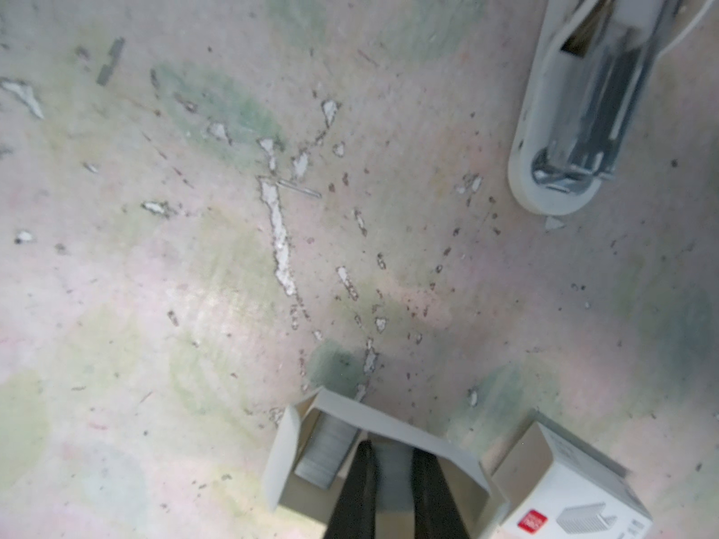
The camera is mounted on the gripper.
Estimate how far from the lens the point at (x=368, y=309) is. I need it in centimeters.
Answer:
About 9.9 centimeters.
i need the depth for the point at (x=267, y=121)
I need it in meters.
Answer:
Roughly 0.089 meters.
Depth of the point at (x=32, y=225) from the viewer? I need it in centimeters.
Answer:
The camera is 9.3 centimeters from the point at (x=32, y=225).
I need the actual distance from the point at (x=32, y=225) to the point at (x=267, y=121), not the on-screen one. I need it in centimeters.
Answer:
Around 6.9 centimeters.
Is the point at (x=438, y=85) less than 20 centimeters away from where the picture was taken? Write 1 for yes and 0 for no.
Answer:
1
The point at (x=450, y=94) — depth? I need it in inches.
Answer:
Roughly 3.5 inches.
